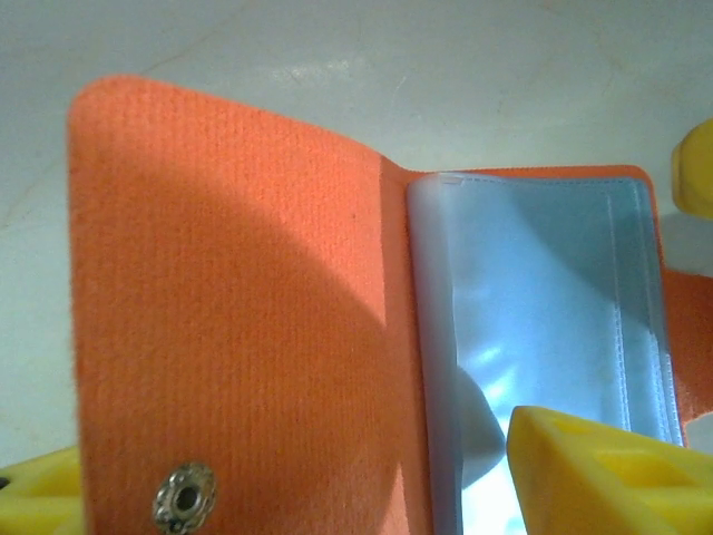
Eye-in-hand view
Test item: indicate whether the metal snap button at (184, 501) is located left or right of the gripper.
Left
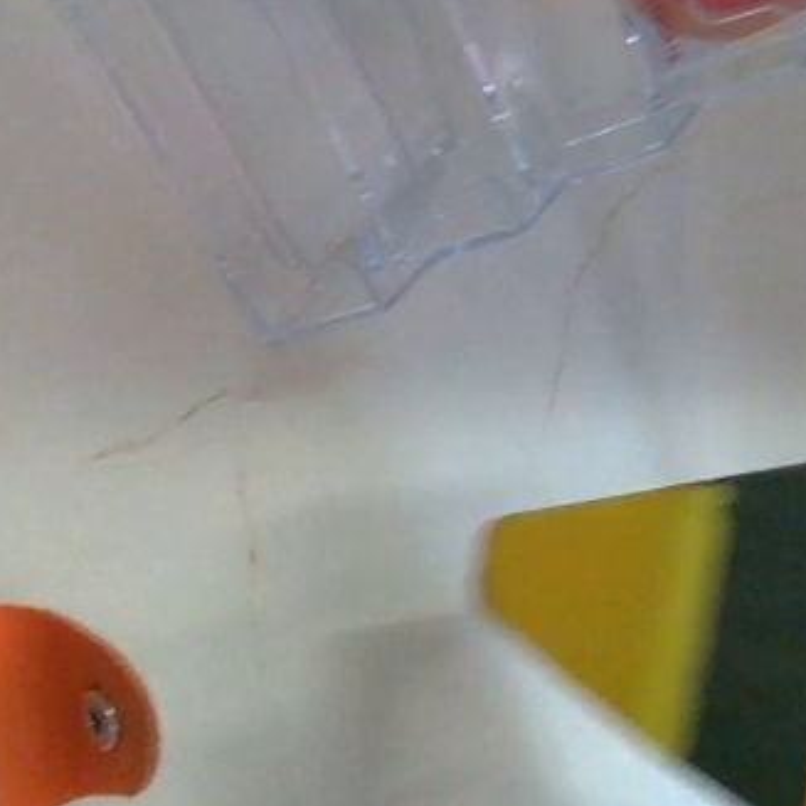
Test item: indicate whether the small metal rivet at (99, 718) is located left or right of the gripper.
Left
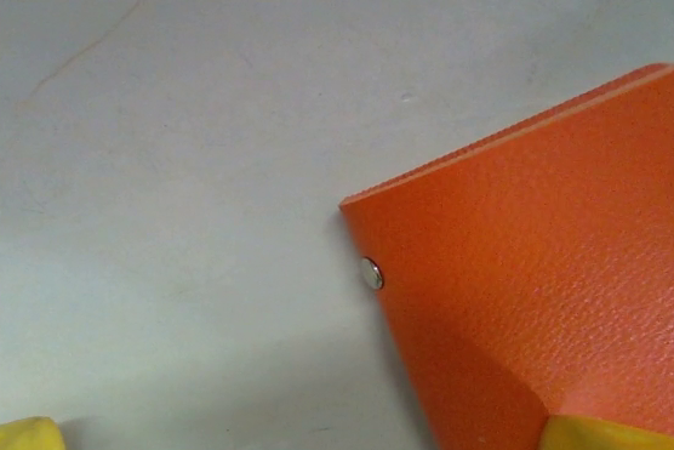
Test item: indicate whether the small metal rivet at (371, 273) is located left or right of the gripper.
Right
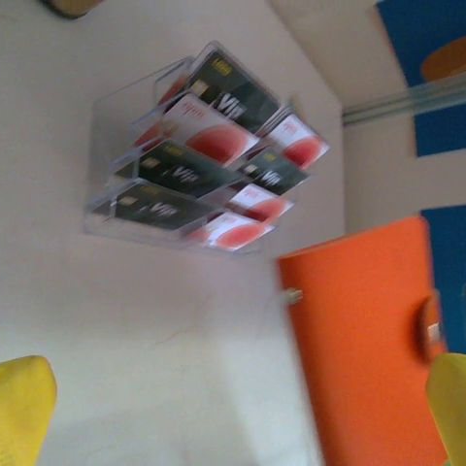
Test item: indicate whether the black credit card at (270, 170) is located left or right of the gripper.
Right
